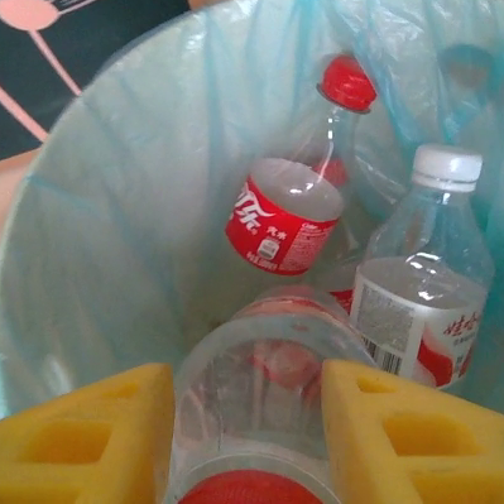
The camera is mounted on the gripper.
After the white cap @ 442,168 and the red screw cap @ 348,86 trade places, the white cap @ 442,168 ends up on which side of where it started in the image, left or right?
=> left
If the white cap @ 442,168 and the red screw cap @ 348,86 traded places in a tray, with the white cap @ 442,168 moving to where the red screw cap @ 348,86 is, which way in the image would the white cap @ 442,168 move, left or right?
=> left
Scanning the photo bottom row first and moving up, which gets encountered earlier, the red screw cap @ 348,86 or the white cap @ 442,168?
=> the white cap
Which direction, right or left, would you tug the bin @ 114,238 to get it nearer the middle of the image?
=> right
